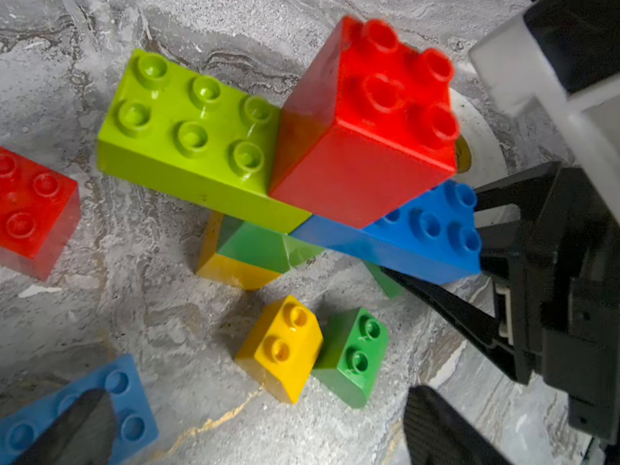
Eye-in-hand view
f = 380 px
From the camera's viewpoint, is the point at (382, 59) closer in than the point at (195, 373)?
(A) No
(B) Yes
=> B
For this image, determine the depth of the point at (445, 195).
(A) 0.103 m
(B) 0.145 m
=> B
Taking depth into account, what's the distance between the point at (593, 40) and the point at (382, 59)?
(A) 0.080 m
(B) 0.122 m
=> A
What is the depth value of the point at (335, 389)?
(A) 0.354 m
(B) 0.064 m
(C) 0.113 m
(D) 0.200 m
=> D
